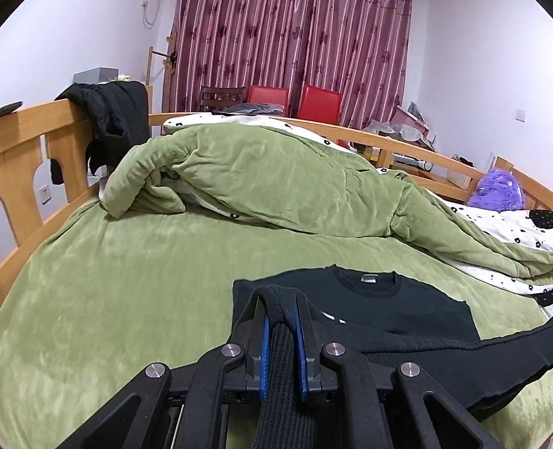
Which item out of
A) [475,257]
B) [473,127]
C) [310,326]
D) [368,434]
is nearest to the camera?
[368,434]

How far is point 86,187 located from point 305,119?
5.863ft

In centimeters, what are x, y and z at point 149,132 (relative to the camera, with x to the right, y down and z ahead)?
(-49.3, -36.2, 81.6)

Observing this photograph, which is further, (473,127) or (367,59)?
(367,59)

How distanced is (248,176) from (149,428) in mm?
667

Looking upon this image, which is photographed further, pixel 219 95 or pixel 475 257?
pixel 219 95

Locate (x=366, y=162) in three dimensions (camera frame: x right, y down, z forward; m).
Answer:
(0.336, -0.237, 0.858)

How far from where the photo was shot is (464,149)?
143.3 centimetres

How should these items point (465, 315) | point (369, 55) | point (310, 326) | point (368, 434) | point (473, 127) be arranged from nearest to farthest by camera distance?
point (368, 434), point (310, 326), point (465, 315), point (473, 127), point (369, 55)

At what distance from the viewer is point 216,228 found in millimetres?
654

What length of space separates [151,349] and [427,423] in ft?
1.30

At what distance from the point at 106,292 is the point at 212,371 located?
473mm

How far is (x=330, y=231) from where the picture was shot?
2.259ft

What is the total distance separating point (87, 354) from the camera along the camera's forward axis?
0.886 ft

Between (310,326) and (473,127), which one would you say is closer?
(310,326)

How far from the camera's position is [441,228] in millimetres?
636

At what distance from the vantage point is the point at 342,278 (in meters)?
0.51

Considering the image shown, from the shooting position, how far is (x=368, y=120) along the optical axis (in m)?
2.24

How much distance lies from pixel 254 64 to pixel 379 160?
1.63 metres

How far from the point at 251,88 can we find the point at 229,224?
1.79m

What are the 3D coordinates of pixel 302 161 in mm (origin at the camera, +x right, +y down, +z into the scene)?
(82, -202, 762)

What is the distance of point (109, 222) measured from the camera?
0.60 meters

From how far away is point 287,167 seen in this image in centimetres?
72.2
